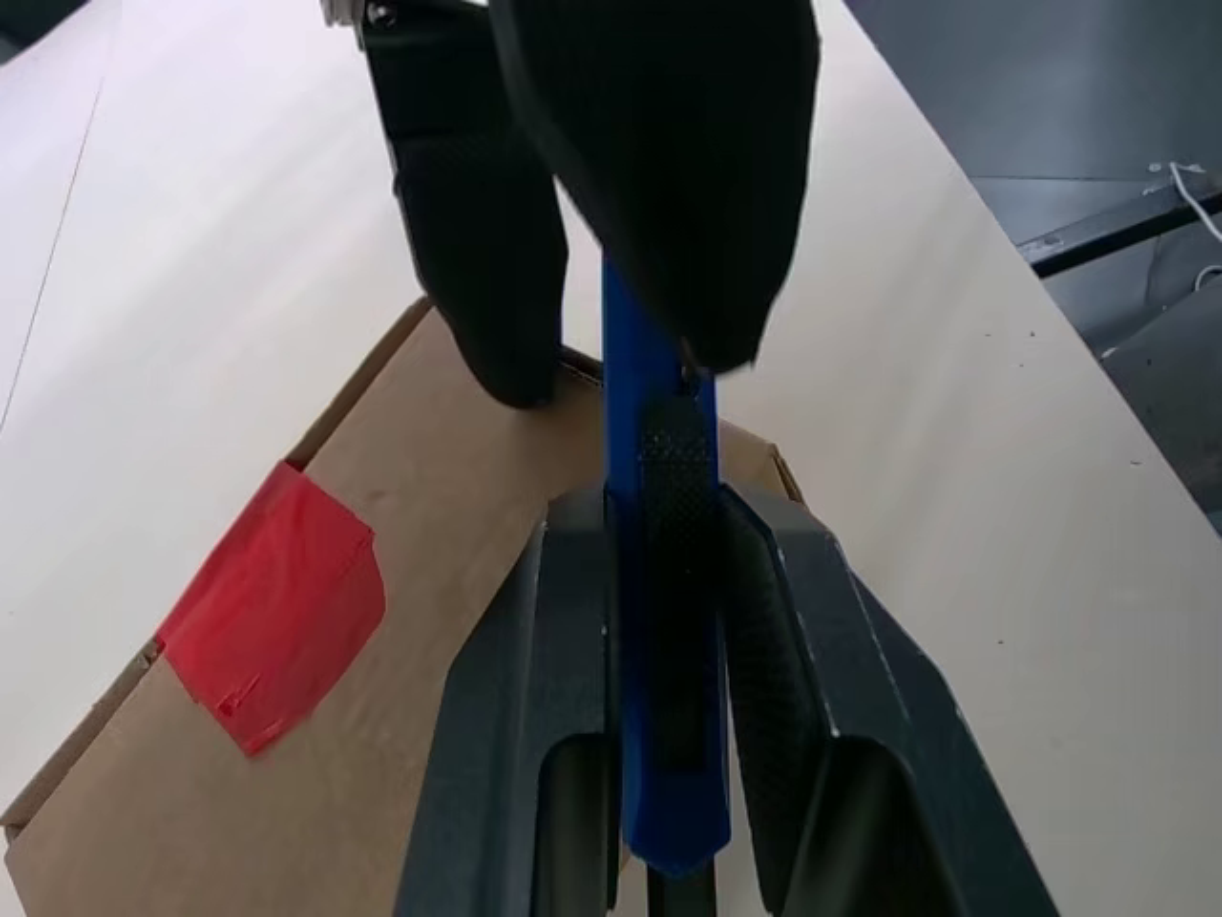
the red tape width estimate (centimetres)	4.0
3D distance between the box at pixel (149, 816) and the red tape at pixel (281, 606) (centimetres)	3.9
